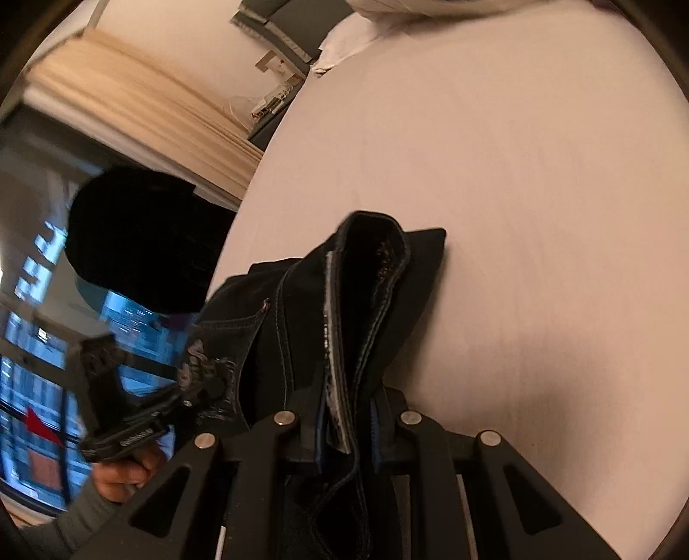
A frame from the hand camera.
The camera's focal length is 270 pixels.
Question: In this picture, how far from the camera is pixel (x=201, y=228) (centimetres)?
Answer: 96.7 cm.

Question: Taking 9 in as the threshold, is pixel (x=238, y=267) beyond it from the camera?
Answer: Yes.

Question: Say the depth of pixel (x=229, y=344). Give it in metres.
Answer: 0.213 m.

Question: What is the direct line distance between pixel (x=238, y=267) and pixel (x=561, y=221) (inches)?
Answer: 15.9 in.

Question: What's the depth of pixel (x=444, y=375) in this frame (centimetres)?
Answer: 13.1 cm.

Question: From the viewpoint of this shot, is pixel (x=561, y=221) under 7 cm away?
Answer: No.

